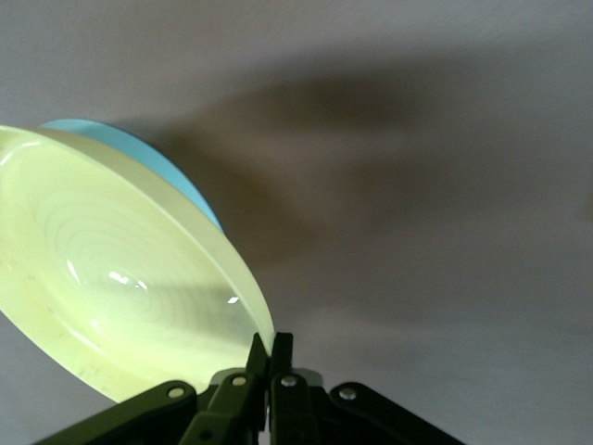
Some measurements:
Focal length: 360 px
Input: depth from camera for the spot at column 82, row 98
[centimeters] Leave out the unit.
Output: 20.2
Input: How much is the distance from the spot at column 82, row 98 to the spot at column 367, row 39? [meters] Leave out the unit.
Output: 0.161
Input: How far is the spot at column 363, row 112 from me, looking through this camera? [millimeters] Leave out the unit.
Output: 160
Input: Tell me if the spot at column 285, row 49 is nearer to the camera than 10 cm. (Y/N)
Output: N
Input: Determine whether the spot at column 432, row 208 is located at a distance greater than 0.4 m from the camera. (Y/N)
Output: N
